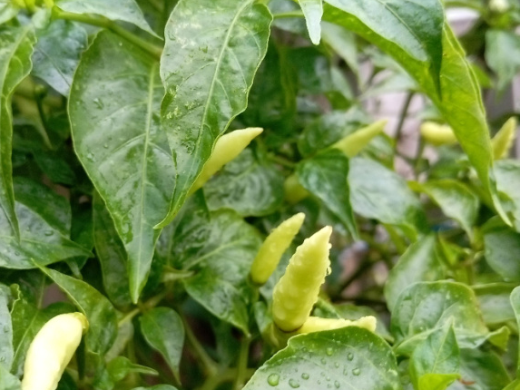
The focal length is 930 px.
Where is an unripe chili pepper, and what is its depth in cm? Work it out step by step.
Pixel: (301, 281)
Edges: (281, 329), (326, 227)
Span in the image = √((326 − 281)² + (329 − 227)²) = 111 px
Physical span ≈ 3.6 cm
Distance = focal length × physical span ÷ span in the image = 930 × 3.6 ÷ 111 = 30.2 cm
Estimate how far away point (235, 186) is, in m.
0.375
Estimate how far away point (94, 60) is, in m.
0.316
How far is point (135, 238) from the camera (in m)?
0.290
